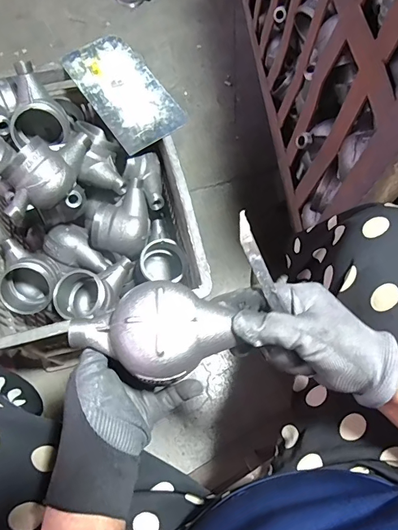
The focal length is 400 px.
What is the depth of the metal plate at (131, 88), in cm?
71.7
